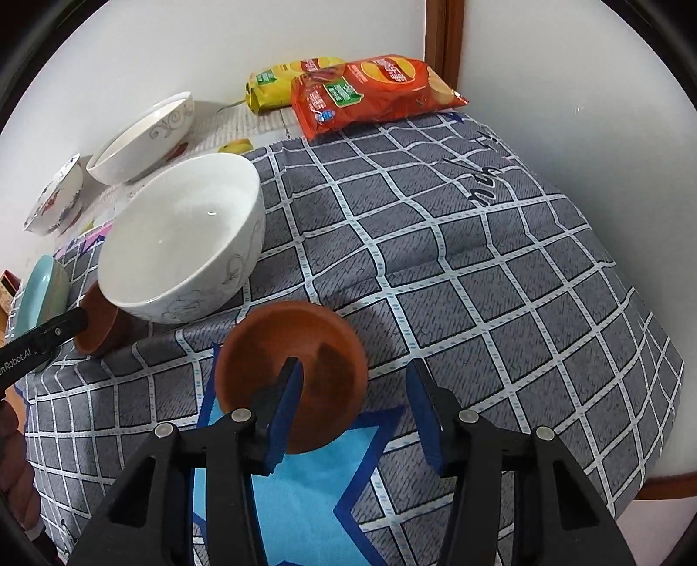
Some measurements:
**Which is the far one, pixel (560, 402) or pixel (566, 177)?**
pixel (566, 177)

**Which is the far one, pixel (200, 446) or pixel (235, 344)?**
pixel (235, 344)

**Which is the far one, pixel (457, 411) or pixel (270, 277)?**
pixel (270, 277)

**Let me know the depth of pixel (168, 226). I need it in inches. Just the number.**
6.4

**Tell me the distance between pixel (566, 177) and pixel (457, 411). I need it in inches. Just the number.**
15.5

